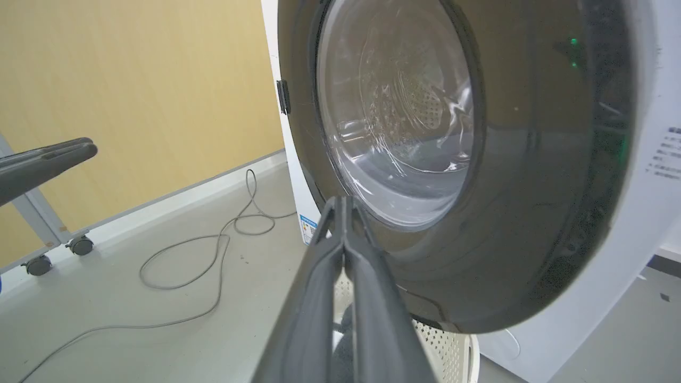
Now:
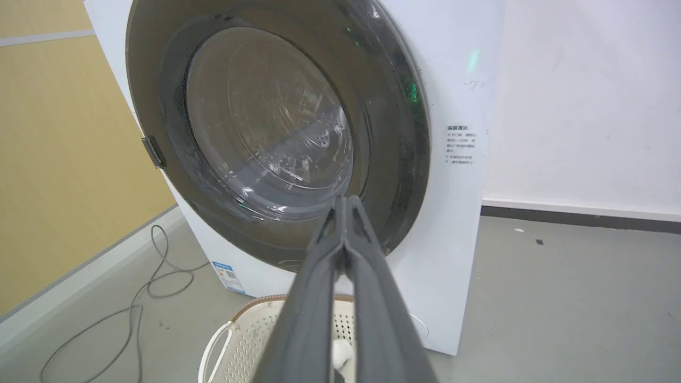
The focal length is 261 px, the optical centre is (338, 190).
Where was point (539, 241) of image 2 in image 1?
[665, 297]
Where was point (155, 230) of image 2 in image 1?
[249, 173]
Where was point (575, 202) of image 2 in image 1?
out of view
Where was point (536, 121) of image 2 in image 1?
out of view
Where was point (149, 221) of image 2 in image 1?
[246, 164]
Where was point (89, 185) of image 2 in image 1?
[205, 120]
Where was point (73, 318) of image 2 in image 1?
[172, 230]
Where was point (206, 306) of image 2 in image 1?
[282, 253]
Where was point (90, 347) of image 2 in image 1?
[181, 259]
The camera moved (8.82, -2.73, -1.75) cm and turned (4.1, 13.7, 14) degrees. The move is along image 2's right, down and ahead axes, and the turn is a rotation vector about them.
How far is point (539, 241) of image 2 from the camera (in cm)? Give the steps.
Same point in image 1: (665, 297)
Lens distortion: too large to triangulate
Estimated depth ~ 74.7 cm
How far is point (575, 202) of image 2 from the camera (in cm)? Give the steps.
Same point in image 1: out of view, so can't triangulate
Estimated depth ~ 73.9 cm
